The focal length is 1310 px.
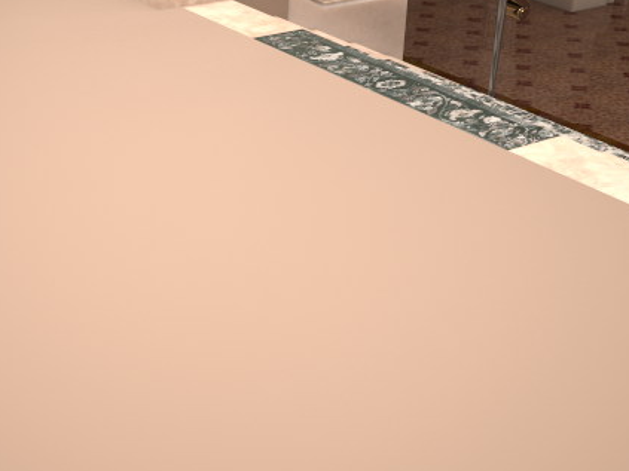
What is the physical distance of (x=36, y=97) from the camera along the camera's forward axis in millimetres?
5781

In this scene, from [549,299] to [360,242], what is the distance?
0.71m

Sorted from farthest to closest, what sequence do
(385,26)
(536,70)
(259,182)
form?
1. (536,70)
2. (385,26)
3. (259,182)

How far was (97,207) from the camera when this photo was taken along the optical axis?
4762mm

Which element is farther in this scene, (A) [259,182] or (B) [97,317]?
(A) [259,182]

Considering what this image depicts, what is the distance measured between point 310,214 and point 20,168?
3.82 feet

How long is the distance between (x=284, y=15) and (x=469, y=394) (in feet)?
14.2

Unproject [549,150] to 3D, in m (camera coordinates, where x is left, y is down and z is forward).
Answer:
(-0.98, -0.35, 5.50)

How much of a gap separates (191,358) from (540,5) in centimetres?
811

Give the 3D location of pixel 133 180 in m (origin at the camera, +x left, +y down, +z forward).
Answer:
(0.69, -0.21, 5.00)

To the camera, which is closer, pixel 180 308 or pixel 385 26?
pixel 180 308

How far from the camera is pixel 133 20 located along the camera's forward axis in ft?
22.7

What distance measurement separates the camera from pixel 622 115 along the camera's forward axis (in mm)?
8845

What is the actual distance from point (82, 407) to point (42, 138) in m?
2.03

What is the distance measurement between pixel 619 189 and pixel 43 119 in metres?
2.39

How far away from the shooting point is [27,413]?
3.53 m

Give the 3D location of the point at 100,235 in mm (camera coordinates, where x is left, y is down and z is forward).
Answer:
(746, 1, 4552)

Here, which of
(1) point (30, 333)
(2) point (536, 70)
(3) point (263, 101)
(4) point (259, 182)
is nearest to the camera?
(1) point (30, 333)

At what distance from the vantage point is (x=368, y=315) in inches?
162

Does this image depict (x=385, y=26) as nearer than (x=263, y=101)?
No

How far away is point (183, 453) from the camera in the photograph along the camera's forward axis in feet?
11.1

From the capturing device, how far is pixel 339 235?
15.2ft

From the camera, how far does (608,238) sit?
4.74 metres
